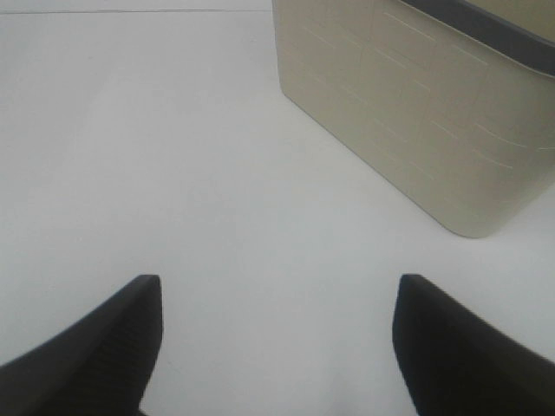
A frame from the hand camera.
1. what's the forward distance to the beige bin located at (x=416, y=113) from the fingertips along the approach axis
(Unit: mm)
263 millimeters
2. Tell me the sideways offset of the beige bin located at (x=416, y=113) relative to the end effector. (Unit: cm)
12.2 centimeters to the right
